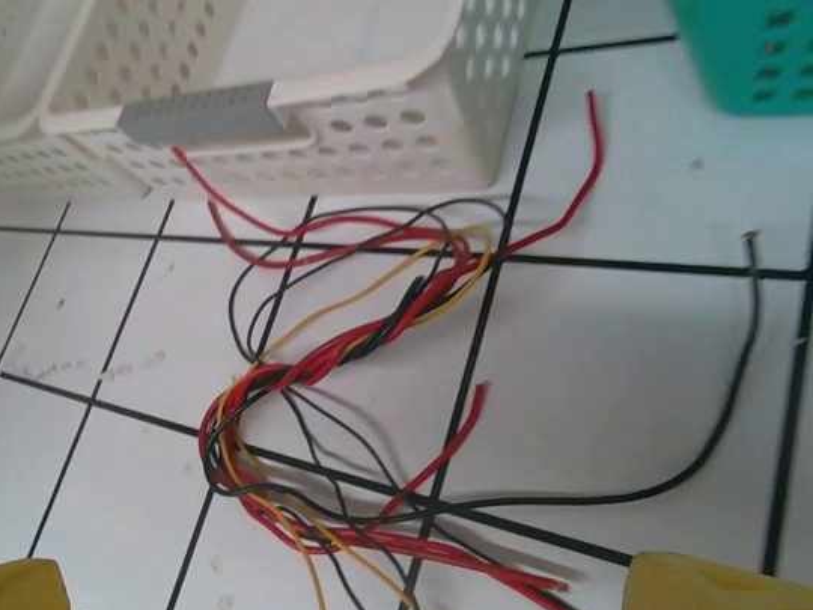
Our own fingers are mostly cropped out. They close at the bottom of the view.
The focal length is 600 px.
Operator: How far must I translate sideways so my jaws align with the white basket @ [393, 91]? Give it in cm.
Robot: right 1.8 centimeters
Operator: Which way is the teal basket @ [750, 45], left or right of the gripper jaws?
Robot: right
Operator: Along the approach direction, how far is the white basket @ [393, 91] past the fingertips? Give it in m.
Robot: 0.147 meters
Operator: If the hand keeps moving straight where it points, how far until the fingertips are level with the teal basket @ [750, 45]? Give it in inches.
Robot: 4.9 inches
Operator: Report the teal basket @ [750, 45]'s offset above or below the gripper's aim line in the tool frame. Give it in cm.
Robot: up 7.9 centimeters
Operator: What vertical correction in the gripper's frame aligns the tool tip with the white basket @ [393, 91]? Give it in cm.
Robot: up 6.7 centimeters
